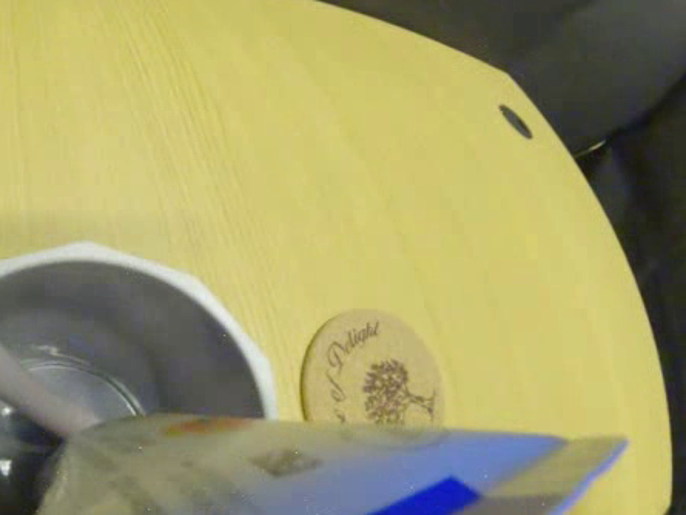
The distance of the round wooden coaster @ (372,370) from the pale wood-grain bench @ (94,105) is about 19.8 cm.
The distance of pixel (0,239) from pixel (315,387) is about 14.7 cm.
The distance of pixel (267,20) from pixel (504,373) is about 32.5 cm.
